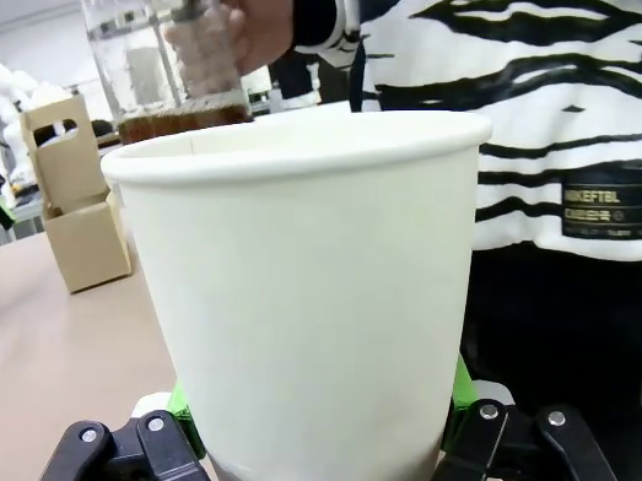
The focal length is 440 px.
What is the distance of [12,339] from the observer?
0.38 metres

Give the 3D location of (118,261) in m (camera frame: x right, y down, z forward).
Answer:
(-0.239, 0.026, 0.491)

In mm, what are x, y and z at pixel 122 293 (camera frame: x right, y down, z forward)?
(-219, 60, 457)

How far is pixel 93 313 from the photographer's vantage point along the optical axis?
0.42 metres

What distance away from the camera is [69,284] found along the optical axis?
471 mm

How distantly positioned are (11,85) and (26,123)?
2.04 m

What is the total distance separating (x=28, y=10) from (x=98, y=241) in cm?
583.6

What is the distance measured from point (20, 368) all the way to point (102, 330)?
91mm

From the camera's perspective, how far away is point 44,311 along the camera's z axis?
0.44 metres

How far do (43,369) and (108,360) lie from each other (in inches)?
2.63

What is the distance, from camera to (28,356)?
0.35 metres

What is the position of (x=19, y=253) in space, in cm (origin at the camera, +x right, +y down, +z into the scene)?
(-52.4, 2.4, 65.3)

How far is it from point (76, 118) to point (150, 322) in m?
0.29

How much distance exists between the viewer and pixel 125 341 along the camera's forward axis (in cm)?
36.4

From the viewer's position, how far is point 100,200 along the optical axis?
0.55 m

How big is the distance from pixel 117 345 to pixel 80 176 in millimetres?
267

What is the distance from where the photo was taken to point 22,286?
0.51 meters

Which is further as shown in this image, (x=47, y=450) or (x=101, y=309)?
(x=101, y=309)

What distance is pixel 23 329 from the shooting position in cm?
40.3
